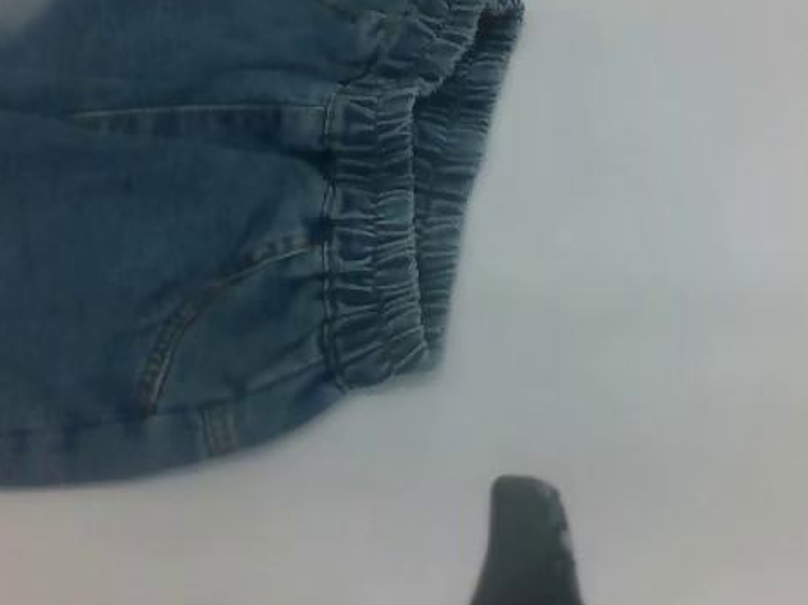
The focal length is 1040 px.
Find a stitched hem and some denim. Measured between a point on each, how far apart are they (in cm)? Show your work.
Stitched hem: at (410, 121), depth: about 53.2 cm
Denim: at (173, 111), depth: about 54.1 cm
Offset across the image: about 12.2 cm
Depth offset = 54.1 - 53.2 = 0.9 cm
Total distance = sqrt(offset across the image^2 + depth offset^2) = sqrt(12.2^2 + 0.9^2) = 12.2 cm
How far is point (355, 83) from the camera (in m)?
0.546
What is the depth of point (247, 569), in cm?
43.9
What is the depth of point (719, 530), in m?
0.437
